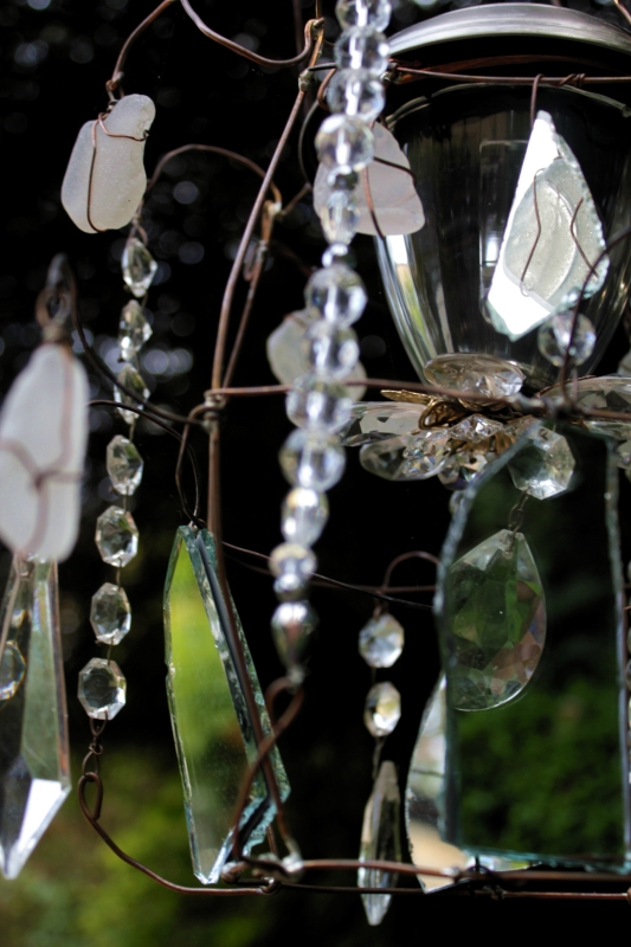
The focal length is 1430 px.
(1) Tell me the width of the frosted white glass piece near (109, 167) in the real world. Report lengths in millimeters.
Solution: 20
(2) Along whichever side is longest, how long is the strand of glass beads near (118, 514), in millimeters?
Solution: 118
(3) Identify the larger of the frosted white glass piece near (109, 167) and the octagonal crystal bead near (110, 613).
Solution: frosted white glass piece
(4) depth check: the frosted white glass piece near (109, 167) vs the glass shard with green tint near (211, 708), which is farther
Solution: frosted white glass piece
